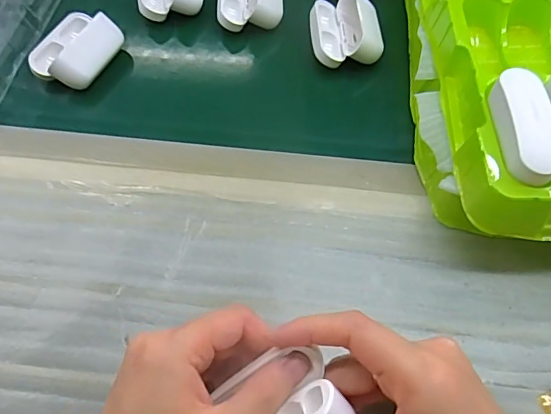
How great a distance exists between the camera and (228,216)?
30.5 centimetres

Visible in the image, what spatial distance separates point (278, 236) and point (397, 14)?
227mm

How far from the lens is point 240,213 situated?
30.6cm

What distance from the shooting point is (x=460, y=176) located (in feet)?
0.86

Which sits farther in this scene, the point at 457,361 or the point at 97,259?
the point at 97,259

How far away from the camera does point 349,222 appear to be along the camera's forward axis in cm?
29.7

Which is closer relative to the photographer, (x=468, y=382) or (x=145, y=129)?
(x=468, y=382)

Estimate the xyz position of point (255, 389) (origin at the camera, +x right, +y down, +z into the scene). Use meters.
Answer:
(-0.008, 0.077, 0.200)

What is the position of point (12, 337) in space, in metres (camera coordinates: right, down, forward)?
(-0.148, 0.074, 0.274)

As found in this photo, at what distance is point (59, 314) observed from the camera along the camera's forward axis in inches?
10.97

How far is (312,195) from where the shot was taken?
12.10 inches

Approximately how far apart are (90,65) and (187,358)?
10.29 inches

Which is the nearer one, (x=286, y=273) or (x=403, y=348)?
(x=403, y=348)

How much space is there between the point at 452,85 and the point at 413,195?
0.07 metres

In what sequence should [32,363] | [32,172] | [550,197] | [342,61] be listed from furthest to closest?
1. [342,61]
2. [32,172]
3. [32,363]
4. [550,197]

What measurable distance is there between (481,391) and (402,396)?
1.46 inches

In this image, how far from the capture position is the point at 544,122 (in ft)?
0.75

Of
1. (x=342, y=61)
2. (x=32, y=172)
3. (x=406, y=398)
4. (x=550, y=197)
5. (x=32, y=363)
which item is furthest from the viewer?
(x=342, y=61)

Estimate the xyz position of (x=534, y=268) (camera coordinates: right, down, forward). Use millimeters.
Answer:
(153, 37, 274)

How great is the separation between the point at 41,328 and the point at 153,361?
0.11m

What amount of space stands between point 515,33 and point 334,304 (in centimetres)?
22.0

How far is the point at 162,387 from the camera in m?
0.19

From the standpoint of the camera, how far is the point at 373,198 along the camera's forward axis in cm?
30.6
